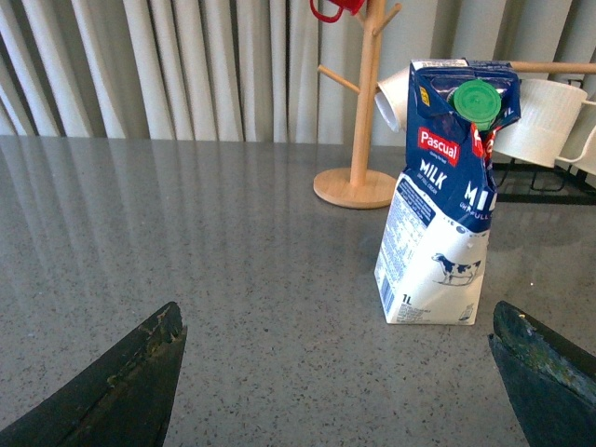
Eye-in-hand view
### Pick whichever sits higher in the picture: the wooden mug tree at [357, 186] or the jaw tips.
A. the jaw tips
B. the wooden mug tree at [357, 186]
B.

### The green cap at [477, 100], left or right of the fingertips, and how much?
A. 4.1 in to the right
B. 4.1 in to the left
A.

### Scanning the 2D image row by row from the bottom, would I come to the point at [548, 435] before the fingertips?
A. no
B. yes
B.

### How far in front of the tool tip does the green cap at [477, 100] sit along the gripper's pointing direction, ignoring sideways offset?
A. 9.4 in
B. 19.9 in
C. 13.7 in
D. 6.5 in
D.

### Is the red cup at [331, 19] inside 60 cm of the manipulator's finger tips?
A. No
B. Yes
B.

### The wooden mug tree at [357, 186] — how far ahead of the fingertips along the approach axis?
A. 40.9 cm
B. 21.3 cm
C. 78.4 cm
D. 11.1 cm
A.

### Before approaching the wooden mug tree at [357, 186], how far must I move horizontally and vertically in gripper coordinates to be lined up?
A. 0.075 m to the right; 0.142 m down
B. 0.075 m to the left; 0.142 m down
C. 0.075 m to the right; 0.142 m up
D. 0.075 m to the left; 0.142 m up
A.

